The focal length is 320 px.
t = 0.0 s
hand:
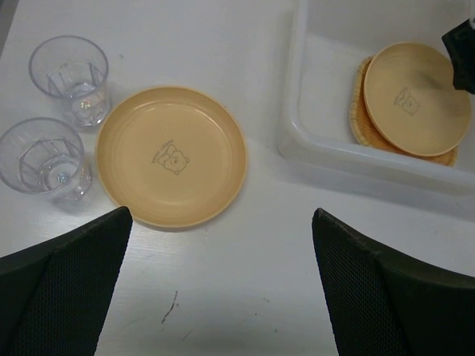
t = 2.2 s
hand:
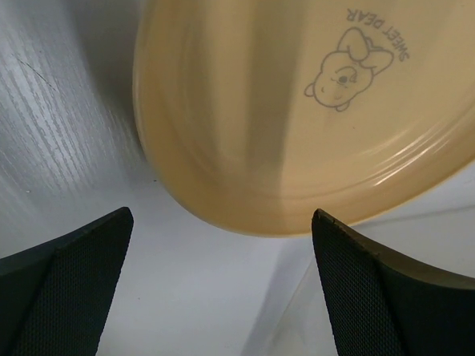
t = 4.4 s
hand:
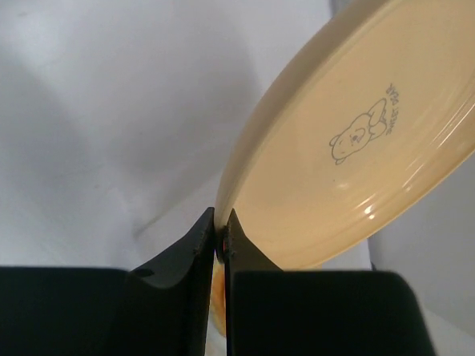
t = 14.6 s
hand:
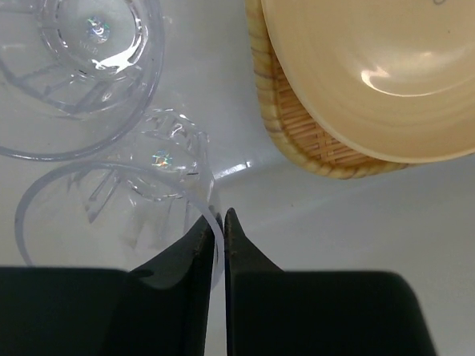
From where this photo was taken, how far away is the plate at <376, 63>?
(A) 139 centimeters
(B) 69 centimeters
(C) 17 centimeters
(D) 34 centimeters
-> (C)
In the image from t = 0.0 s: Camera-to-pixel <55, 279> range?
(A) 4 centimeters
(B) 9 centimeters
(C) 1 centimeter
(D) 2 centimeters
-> (B)
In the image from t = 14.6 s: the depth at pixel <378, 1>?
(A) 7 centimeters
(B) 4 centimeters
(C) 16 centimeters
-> (C)
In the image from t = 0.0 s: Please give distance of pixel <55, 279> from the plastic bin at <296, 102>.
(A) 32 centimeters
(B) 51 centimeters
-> (A)
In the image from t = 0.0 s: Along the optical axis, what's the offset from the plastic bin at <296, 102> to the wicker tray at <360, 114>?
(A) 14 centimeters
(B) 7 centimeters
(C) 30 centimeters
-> (A)
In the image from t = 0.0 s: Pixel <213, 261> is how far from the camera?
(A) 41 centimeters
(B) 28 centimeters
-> (A)
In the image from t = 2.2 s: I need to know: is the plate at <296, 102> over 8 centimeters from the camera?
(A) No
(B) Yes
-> (B)
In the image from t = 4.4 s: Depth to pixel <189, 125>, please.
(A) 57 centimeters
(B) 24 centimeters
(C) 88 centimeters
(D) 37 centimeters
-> (D)
